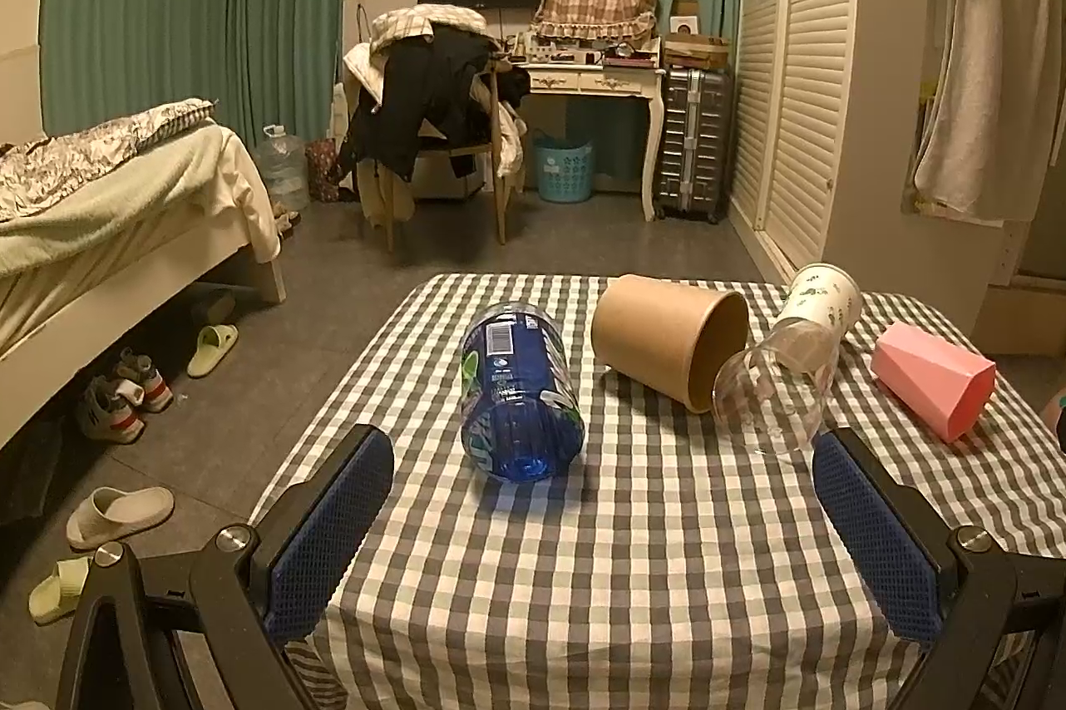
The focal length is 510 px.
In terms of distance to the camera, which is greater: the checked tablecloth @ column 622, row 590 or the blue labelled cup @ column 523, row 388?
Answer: The blue labelled cup
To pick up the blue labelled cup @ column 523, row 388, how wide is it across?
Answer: 6.6 cm
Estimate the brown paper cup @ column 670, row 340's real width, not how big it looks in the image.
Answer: 10.5 cm
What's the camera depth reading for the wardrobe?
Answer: 161.8 cm
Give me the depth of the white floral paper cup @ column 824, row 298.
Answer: 39.4 cm
